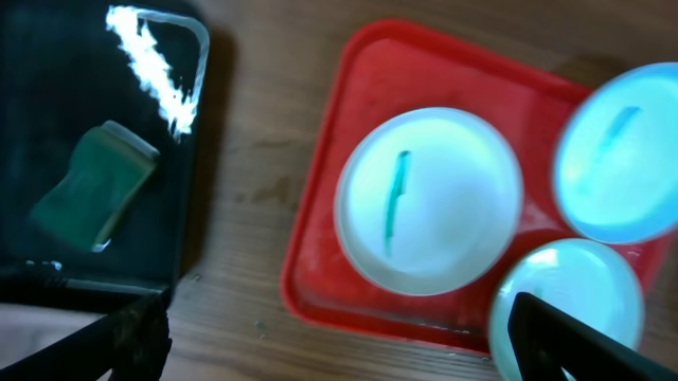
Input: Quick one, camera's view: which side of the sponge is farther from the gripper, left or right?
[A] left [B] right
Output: [A] left
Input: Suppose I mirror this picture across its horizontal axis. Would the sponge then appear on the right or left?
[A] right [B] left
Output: [B] left
